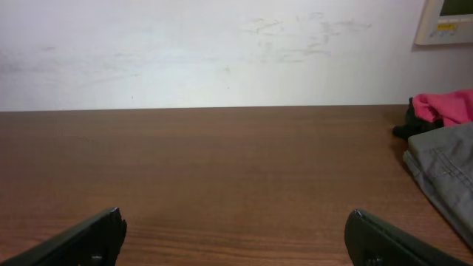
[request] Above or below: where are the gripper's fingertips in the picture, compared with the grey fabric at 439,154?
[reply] below
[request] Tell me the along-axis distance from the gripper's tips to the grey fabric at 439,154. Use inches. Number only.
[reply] 9.0
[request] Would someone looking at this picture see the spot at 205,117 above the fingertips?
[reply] yes
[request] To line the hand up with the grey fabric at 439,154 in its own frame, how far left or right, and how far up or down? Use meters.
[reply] 0.295 to the right, 0.100 down
